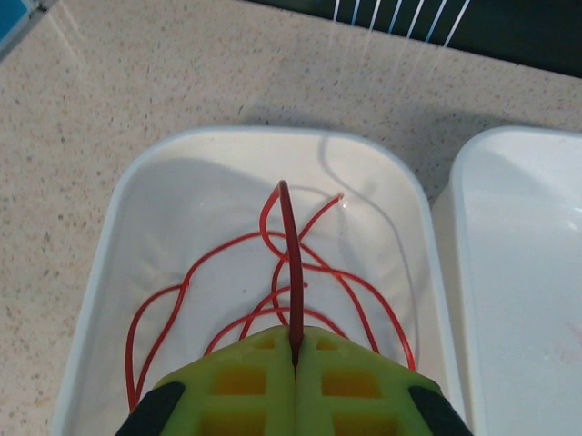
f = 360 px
- Depth reading at the spot at pixel <164, 214>?
- approx. 222 millimetres
- For this image, is the camera closer to the spot at pixel <165, 28> or not, when compared with the spot at pixel <451, 224>?
- no
- The spot at pixel <108, 189> is how far from the camera?
- approx. 251 millimetres
- What's the range from the camera to the spot at pixel <88, 315>?
- approx. 153 millimetres
- does the spot at pixel <324, 105> exceed 570 millimetres in distance from the camera
- no
- Give me the depth of the spot at pixel <235, 14>.
- approx. 339 millimetres
